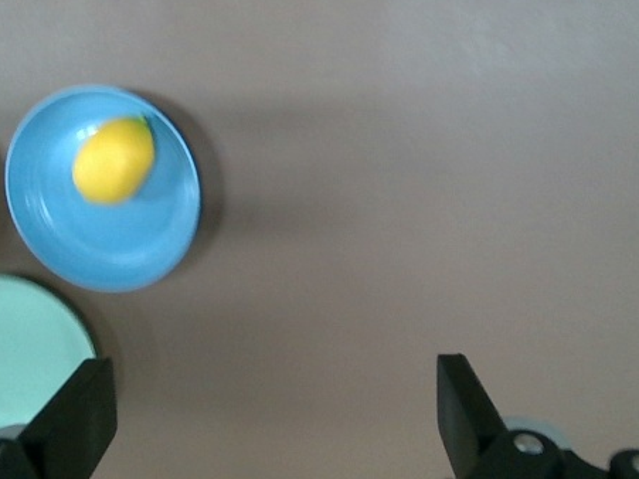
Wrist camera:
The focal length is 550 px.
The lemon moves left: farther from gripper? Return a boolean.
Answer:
True
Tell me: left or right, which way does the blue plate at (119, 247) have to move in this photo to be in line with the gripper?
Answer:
Right
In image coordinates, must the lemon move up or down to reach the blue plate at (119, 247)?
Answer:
Down
